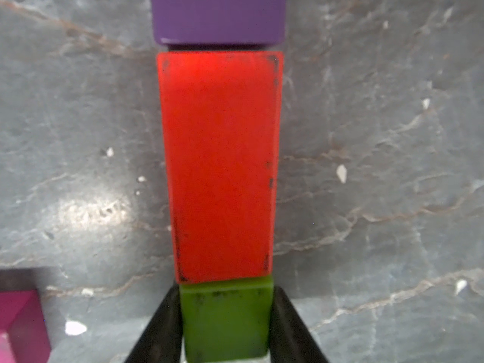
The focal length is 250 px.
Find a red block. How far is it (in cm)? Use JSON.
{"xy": [218, 89], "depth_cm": 5.9}
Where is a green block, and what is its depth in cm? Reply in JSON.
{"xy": [225, 308], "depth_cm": 7.9}
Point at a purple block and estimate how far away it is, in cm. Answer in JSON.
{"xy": [218, 17], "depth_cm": 5.5}
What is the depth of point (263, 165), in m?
0.066
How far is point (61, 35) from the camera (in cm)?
6.6
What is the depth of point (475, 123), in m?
0.086
